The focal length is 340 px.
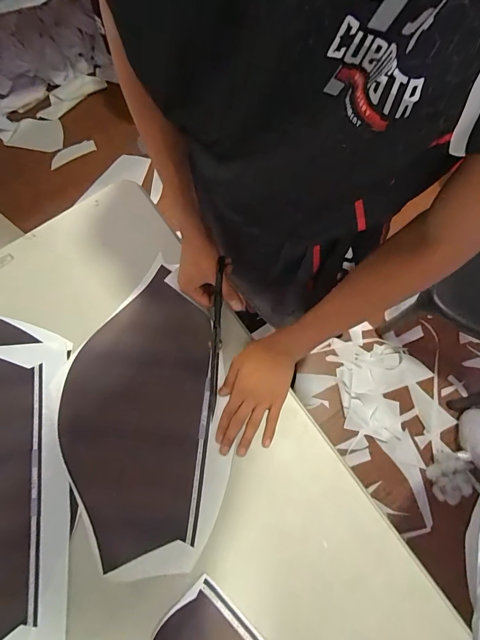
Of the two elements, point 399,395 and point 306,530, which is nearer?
point 306,530

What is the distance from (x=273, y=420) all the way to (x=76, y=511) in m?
0.309

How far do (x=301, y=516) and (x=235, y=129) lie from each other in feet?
1.581

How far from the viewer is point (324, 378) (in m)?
1.276

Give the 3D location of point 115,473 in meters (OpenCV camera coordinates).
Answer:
(-0.178, 0.220, 0.482)

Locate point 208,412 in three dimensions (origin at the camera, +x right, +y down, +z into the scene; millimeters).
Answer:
(-47, 140, 510)

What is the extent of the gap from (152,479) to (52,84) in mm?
2093

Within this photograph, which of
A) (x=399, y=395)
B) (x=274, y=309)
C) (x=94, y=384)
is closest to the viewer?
(x=94, y=384)

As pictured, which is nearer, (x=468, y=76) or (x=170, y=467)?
(x=468, y=76)

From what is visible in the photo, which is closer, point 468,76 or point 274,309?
point 468,76

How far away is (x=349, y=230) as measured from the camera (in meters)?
0.363

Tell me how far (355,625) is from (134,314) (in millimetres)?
520

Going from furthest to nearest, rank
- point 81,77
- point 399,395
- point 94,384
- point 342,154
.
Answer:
1. point 81,77
2. point 399,395
3. point 94,384
4. point 342,154

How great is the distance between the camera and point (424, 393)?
4.031ft

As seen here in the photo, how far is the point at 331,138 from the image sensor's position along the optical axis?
271 mm

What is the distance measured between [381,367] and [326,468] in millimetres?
887

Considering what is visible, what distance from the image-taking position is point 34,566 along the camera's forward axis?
0.458 meters

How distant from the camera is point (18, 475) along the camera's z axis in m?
0.524

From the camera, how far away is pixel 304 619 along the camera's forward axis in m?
0.424

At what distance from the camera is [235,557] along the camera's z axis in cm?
45.6

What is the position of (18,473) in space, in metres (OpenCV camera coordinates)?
(-0.345, 0.240, 0.524)

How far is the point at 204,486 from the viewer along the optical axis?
1.587 ft

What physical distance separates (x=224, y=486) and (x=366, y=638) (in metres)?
0.244
